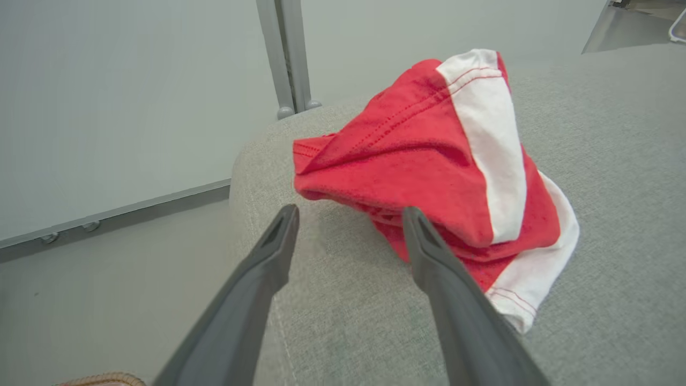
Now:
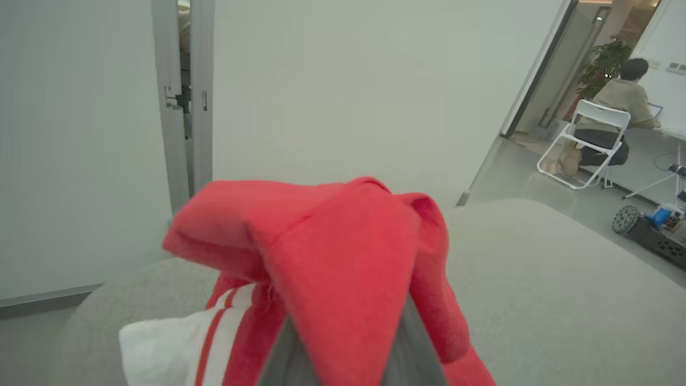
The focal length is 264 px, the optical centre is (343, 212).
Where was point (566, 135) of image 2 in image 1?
out of view
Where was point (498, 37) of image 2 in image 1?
out of view
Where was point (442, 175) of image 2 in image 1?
[546, 37]
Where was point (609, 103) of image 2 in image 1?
out of view
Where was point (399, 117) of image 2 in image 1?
out of view
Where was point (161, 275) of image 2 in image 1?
[287, 133]
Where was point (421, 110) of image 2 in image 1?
out of view
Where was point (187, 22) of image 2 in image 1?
out of view
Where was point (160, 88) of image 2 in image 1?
out of view
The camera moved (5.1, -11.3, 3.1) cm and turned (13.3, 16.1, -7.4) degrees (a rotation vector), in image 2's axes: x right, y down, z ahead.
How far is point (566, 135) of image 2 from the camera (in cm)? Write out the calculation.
In image 1: out of view, so can't triangulate
Estimated depth ≈ 232.3 cm
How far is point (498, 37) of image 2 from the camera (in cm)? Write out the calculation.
In image 1: out of view, so can't triangulate
Estimated depth ≈ 70.7 cm
